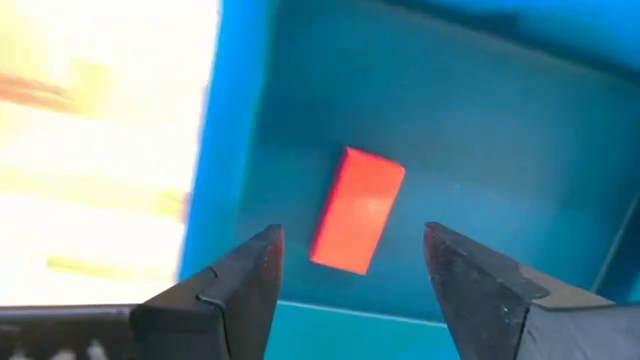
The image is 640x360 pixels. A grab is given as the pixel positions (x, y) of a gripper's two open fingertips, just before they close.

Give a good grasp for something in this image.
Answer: [[307, 192], [396, 219]]

